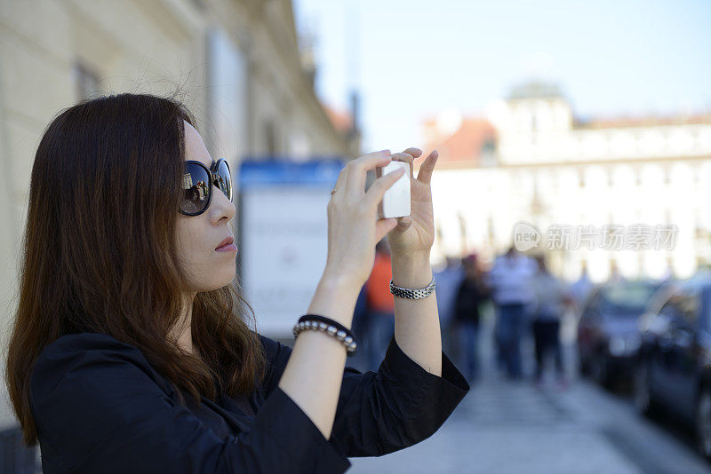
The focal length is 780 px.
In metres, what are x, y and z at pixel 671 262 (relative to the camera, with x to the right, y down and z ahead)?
(6.71, 0.54, 16.55)

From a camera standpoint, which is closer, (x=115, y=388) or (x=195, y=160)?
(x=115, y=388)

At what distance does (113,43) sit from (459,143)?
71772 mm

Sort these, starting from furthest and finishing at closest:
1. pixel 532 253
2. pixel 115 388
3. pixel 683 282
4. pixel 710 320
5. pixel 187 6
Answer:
pixel 532 253
pixel 187 6
pixel 683 282
pixel 710 320
pixel 115 388

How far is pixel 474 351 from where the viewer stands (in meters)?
10.9

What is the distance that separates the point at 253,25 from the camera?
49.2 ft

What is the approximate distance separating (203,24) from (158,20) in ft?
5.19

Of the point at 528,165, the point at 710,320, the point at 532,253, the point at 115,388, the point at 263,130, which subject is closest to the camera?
the point at 115,388

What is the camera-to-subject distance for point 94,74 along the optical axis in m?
8.09

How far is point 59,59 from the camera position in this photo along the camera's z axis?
250 inches

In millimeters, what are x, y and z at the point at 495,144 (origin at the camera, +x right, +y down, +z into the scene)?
(12752, -8461, 70938)

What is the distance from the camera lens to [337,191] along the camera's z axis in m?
1.31

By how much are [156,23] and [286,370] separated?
30.4 feet

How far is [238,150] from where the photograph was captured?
13375 millimetres

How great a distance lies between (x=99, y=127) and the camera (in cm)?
150

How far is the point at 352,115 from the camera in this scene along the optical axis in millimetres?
23500

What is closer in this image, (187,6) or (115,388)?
(115,388)

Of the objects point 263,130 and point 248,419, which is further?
point 263,130

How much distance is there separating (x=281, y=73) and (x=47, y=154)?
1765 centimetres

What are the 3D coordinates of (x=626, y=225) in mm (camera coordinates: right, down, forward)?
(1959, -80, 5637)

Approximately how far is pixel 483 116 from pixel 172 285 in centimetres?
7970

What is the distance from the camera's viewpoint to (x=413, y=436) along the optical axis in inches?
68.4

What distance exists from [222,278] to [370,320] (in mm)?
8451
